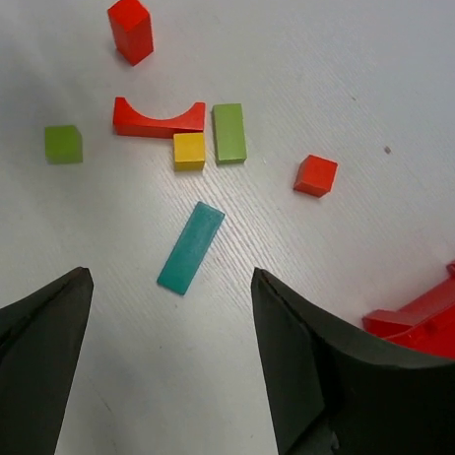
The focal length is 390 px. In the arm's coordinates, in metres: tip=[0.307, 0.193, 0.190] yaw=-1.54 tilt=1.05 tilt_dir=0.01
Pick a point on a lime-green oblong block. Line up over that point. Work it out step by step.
Lime-green oblong block: pixel (228, 131)
Going straight down, the gripper lands at: (174, 288)
Offset right in the picture ≈ 0.045 m
Offset up in the picture ≈ 0.133 m
Picture right, in the arm's axes = (cos(yaw), sin(yaw)) = (cos(-1.54), sin(-1.54)) = (0.031, -1.000)
Picture up, in the arm's axes = (-sin(yaw), cos(yaw)) = (1.000, 0.031)
Move = offset right · picture right + offset up · picture up = 0.045 · (0.031, -1.000) + 0.133 · (1.000, 0.031) = (0.134, -0.041) m
New position = tip + move = (0.307, 0.193) + (0.134, -0.041) = (0.441, 0.152) m
Distance to move = √(0.134² + (-0.041)²) = 0.140 m
Lined up to begin with (within 0.02 m)? 0.140 ≥ 0.02, so no
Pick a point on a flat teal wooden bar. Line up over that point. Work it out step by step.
Flat teal wooden bar: pixel (189, 247)
Going straight down, the gripper lands at: (174, 288)
Offset right in the picture ≈ 0.012 m
Offset up in the picture ≈ 0.034 m
Picture right, in the arm's axes = (cos(yaw), sin(yaw)) = (cos(-1.54), sin(-1.54)) = (0.031, -1.000)
Picture up, in the arm's axes = (-sin(yaw), cos(yaw)) = (1.000, 0.031)
Move = offset right · picture right + offset up · picture up = 0.012 · (0.031, -1.000) + 0.034 · (1.000, 0.031) = (0.034, -0.011) m
New position = tip + move = (0.307, 0.193) + (0.034, -0.011) = (0.341, 0.182) m
Distance to move = √(0.034² + (-0.011)²) = 0.036 m
Lined up to begin with (within 0.02 m)? 0.036 ≥ 0.02, so no
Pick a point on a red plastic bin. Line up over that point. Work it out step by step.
Red plastic bin: pixel (448, 308)
Going straight down, the gripper lands at: (174, 288)
Offset right in the picture ≈ 0.180 m
Offset up in the picture ≈ -0.014 m
Picture right, in the arm's axes = (cos(yaw), sin(yaw)) = (cos(-1.54), sin(-1.54)) = (0.031, -1.000)
Picture up, in the arm's axes = (-sin(yaw), cos(yaw)) = (1.000, 0.031)
Move = offset right · picture right + offset up · picture up = 0.180 · (0.031, -1.000) + (-0.014) · (1.000, 0.031) = (-0.008, -0.180) m
New position = tip + move = (0.307, 0.193) + (-0.008, -0.180) = (0.299, 0.013) m
Distance to move = √((-0.008)² + (-0.180)²) = 0.180 m
Lined up to begin with (within 0.02 m)? 0.180 ≥ 0.02, so no
